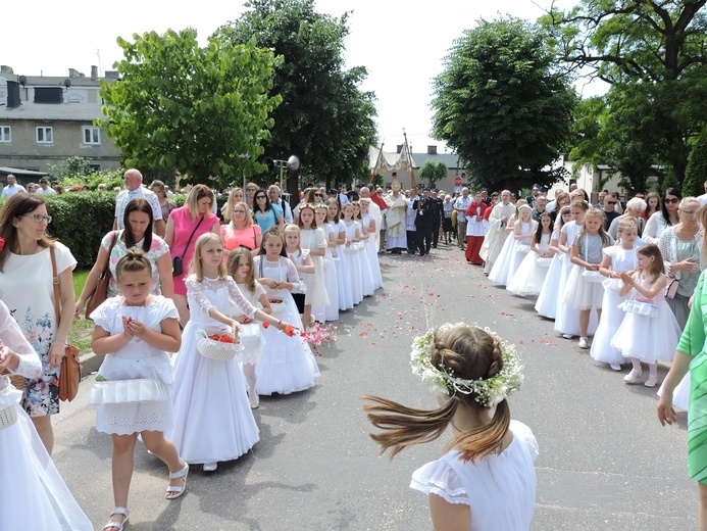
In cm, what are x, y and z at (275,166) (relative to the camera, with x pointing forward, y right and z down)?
(2864, -340, -432)

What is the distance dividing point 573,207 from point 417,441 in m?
8.96

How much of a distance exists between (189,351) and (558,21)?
30072mm

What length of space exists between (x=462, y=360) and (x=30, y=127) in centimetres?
6177

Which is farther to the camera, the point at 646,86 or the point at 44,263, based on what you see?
the point at 646,86

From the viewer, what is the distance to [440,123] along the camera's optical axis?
35875 mm

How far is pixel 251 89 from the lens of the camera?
540 inches

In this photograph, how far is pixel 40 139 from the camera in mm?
55906

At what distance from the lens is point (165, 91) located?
12.4m

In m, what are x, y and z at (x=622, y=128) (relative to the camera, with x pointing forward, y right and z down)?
(28.05, 11.58, -5.90)

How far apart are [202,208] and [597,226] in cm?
563

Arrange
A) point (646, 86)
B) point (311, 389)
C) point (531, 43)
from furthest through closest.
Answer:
1. point (531, 43)
2. point (646, 86)
3. point (311, 389)

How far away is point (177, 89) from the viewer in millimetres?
12500

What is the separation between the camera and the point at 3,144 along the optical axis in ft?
183

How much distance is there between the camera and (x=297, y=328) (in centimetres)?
707

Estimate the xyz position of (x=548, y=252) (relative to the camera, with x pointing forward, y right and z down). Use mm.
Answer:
(12883, 3848, -252)

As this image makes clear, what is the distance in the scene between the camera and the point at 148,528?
407 centimetres

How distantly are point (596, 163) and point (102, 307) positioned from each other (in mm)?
30633

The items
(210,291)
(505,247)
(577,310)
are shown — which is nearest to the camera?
(210,291)

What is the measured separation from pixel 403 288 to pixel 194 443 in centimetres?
1043

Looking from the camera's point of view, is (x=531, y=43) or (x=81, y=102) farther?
(x=81, y=102)

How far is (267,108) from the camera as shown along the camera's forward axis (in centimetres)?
1543

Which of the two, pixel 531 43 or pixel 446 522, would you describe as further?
pixel 531 43
